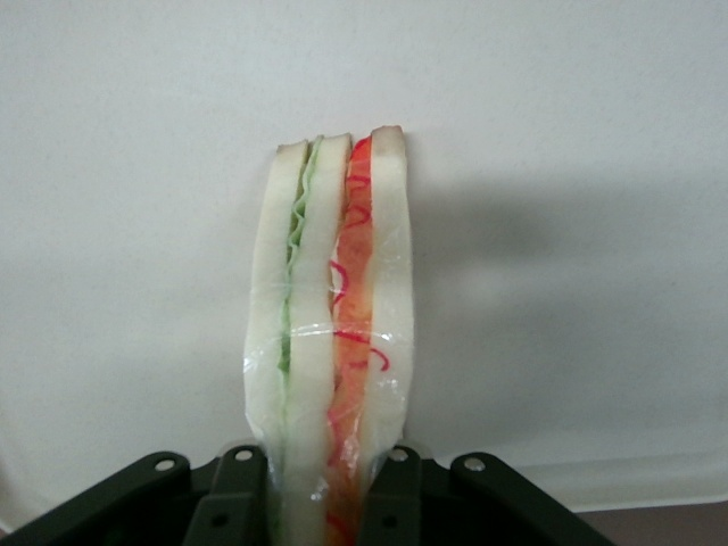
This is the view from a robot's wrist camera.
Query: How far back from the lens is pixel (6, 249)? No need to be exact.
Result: roughly 0.19 meters
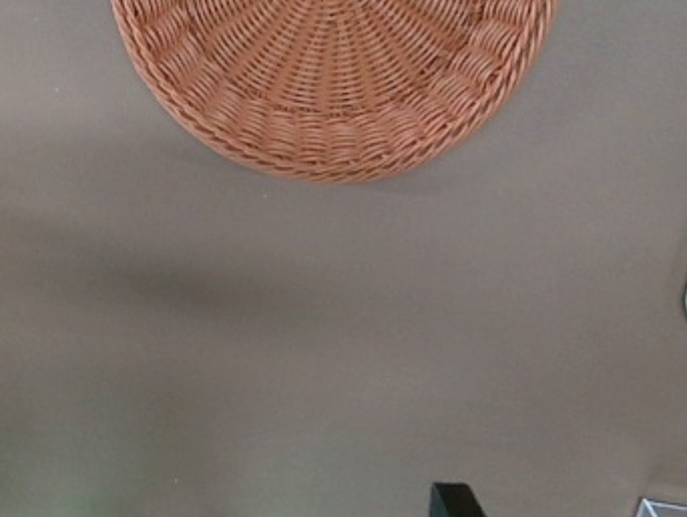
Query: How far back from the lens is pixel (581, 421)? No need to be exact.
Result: roughly 0.67 meters
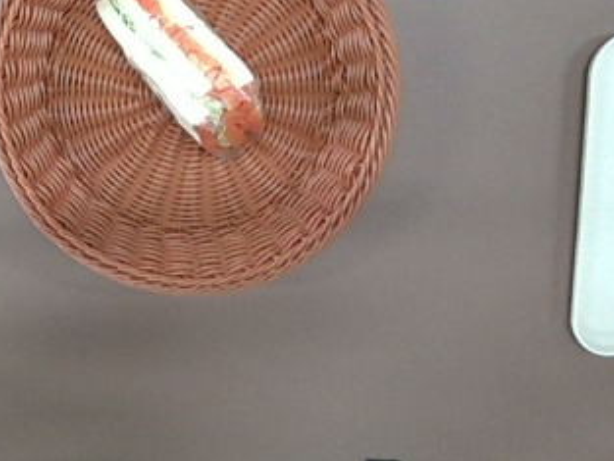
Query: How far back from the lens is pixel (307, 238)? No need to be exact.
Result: roughly 0.57 meters
